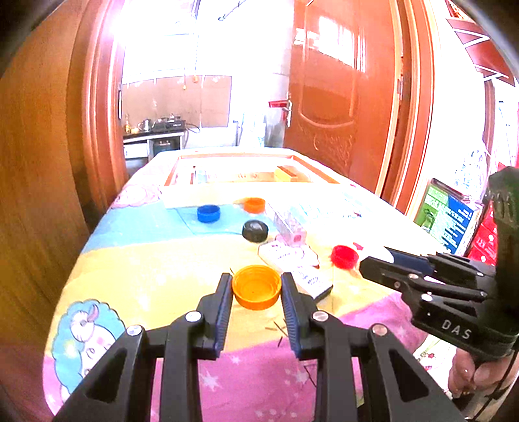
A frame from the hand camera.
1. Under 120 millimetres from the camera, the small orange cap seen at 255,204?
nope
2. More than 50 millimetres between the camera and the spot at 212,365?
yep
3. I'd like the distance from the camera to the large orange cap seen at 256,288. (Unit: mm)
116 millimetres
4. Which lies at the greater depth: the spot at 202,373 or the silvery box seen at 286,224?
the silvery box seen at 286,224
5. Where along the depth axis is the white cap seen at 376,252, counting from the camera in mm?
151 millimetres
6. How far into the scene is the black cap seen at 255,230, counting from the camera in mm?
219 millimetres
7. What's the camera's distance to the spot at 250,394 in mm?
86 millimetres
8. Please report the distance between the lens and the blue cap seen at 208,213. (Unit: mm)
259 millimetres
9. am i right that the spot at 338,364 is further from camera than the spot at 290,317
nope
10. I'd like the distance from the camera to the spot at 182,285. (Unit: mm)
155 millimetres
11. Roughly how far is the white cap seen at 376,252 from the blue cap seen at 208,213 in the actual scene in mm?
205 millimetres
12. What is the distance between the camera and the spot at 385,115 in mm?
537 millimetres
